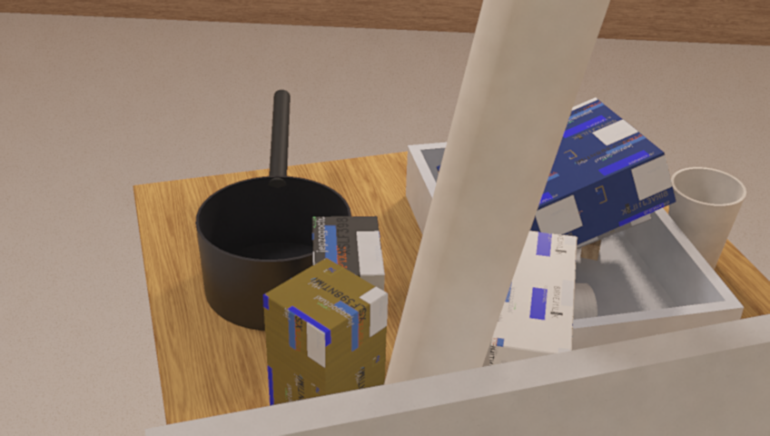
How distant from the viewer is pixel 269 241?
1186mm

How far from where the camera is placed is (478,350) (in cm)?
58.8

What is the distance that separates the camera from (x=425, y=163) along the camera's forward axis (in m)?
1.214

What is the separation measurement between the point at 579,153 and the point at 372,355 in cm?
37.4

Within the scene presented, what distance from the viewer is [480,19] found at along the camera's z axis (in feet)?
1.546

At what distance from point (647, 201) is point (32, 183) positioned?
7.396 feet

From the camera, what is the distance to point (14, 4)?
3.888 metres

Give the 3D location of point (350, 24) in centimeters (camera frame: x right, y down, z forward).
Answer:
(-13.8, -76.4, 385.8)

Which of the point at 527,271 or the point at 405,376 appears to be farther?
the point at 527,271

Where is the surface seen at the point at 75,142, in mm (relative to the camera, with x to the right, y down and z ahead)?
(-966, -237, 3061)

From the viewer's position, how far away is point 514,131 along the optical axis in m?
0.480

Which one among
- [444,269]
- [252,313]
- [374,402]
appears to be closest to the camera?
[374,402]

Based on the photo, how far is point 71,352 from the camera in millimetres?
2251

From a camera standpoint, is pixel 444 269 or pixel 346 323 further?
pixel 346 323

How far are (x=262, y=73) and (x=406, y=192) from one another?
2318 millimetres

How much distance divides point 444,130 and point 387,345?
7.181 feet

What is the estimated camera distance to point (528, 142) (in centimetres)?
48.4
